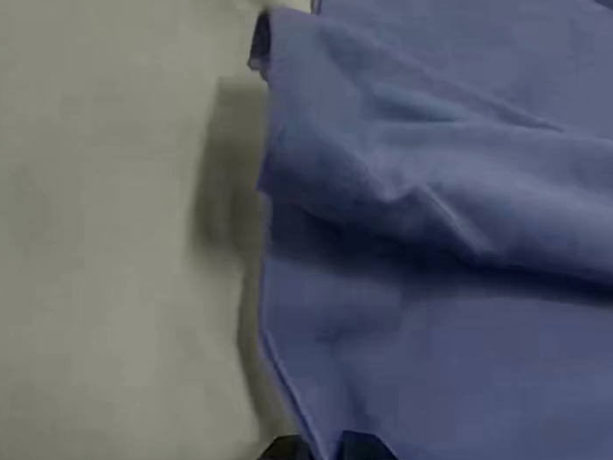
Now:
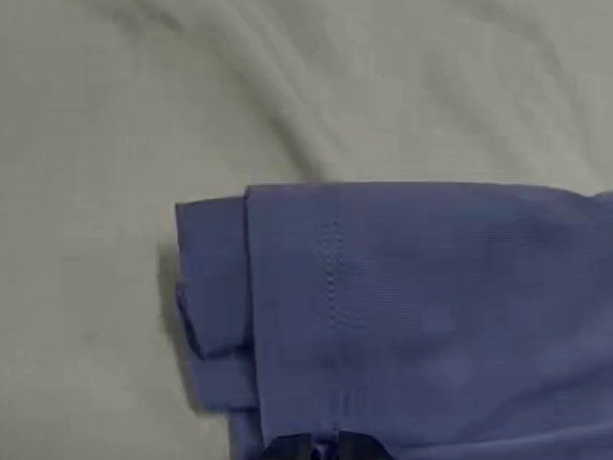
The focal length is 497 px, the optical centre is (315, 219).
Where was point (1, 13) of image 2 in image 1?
out of view
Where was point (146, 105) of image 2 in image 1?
[199, 47]
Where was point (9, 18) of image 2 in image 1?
out of view
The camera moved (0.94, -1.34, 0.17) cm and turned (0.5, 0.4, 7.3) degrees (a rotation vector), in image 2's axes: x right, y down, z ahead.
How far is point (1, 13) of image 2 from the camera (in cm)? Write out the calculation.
In image 1: out of view, so can't triangulate
Depth by eye ≈ 18.3 cm
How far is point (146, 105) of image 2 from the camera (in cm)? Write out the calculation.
In image 1: (199, 47)
Lens distortion: too large to triangulate
Depth by eye ≈ 16.2 cm
